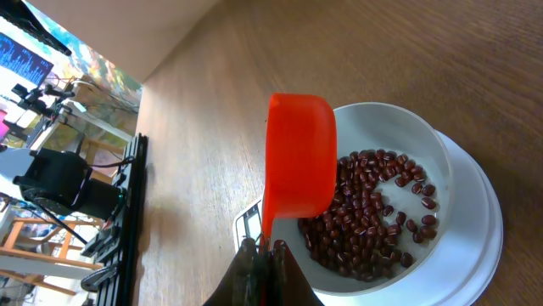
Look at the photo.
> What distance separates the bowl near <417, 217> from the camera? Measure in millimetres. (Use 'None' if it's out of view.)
169 millimetres
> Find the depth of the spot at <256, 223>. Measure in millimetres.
284 millimetres
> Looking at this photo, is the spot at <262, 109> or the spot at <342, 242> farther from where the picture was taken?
The spot at <262, 109>
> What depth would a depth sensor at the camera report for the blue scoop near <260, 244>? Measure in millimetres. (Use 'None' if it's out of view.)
None
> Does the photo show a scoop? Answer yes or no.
Yes
